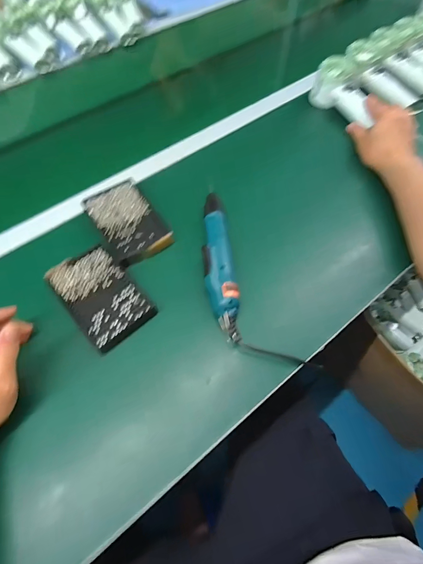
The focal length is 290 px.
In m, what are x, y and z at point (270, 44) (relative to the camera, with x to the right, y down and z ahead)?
(0.223, -0.890, 1.087)

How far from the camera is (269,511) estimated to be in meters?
0.479

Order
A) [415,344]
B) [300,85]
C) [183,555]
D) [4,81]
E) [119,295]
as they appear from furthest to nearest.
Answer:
[415,344], [4,81], [300,85], [183,555], [119,295]

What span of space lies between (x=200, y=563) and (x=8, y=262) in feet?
1.754

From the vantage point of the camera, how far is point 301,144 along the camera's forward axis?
1.602ft

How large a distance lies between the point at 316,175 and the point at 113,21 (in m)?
0.719

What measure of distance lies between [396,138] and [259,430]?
21.24 inches

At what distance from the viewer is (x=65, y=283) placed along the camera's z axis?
399 mm

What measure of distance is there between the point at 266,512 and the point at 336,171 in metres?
0.571

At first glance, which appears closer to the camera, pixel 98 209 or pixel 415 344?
pixel 98 209

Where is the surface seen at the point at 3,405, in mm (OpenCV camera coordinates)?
(-216, 128, 302)

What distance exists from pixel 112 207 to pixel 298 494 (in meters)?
0.569

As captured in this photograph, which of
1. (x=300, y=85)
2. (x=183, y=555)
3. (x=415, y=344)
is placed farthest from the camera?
(x=415, y=344)

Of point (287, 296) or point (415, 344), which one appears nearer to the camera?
point (287, 296)

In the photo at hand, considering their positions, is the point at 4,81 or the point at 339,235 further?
the point at 4,81

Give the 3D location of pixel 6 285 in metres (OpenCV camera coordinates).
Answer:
(-0.304, 0.004, 0.431)

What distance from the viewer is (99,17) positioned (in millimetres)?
736

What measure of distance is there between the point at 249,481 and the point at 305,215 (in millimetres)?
467

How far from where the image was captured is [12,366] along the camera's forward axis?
30.6cm

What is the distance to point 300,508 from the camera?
0.482m

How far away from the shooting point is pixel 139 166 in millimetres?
554

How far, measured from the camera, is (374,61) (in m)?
0.586

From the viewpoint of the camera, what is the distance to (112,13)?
757 mm
